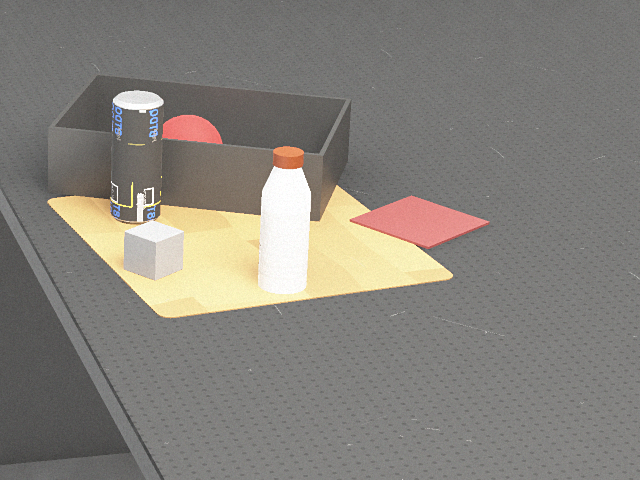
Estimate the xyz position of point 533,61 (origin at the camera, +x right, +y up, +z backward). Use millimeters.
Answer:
(280, 234, -3185)

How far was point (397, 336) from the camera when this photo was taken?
2.330 metres

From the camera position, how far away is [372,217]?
2613mm

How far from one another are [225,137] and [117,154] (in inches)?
10.81

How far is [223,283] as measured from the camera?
242.8 centimetres

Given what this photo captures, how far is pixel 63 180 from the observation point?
2632 mm

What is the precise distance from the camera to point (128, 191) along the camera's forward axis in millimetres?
2547

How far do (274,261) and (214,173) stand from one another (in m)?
0.231

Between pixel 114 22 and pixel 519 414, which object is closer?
pixel 519 414

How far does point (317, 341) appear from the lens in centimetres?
231.0

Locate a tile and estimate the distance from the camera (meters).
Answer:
(419, 222), 2.606 meters

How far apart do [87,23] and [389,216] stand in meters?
0.780

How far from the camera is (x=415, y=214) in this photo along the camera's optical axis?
262.8 cm

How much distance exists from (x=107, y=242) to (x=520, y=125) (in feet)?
2.111

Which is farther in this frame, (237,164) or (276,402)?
(237,164)

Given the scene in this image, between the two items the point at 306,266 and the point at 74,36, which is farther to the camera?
the point at 74,36

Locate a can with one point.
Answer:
(136, 157)

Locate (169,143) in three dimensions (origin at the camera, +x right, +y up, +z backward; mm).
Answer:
(-161, 103, -2596)

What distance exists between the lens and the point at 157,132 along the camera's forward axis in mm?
2535
